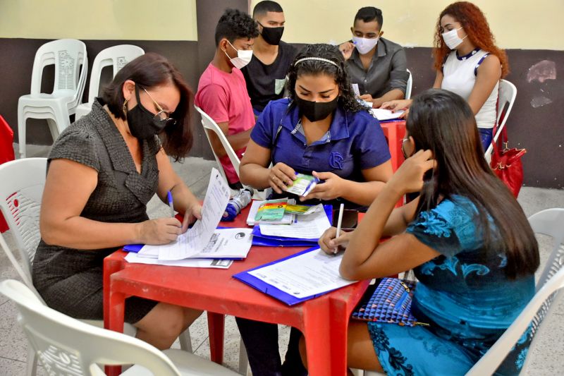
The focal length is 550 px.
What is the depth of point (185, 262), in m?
1.585
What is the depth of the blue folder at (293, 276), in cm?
141.2
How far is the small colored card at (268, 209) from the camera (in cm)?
188.4
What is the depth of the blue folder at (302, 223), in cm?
172.0
